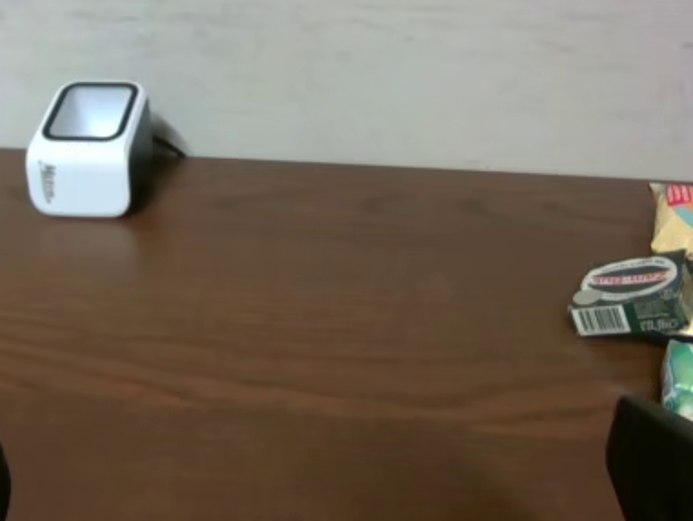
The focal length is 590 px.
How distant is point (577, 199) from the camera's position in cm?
55.7

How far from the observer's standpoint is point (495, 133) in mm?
577

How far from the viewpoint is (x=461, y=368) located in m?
0.360

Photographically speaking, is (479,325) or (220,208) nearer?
(479,325)

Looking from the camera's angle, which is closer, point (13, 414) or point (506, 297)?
point (13, 414)

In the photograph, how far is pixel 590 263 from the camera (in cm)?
46.5

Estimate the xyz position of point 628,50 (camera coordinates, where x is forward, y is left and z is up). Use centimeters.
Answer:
(53.4, -24.5, 18.4)

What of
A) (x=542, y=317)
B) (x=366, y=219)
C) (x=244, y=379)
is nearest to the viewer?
(x=244, y=379)

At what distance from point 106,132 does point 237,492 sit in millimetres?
328

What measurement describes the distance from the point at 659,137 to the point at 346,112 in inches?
11.50

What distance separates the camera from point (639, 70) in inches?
21.33

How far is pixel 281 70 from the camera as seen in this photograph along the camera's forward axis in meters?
0.552

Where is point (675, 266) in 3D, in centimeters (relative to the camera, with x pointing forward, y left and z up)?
(36.3, -19.2, -0.4)

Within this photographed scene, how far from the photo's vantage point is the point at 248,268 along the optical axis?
1.433 feet

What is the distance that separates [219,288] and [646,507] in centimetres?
35.0

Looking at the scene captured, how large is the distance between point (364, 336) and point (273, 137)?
282 mm

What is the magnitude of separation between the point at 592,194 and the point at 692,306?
21.6 cm

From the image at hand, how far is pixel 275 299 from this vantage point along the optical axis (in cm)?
40.6

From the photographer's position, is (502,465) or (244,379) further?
(244,379)

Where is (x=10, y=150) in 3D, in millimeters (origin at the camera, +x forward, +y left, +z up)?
(602, 363, 119)

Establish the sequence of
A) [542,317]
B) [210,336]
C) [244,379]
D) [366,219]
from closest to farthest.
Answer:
[244,379] → [210,336] → [542,317] → [366,219]

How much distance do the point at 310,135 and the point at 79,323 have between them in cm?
30.3

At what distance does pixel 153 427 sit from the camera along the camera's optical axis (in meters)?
0.307
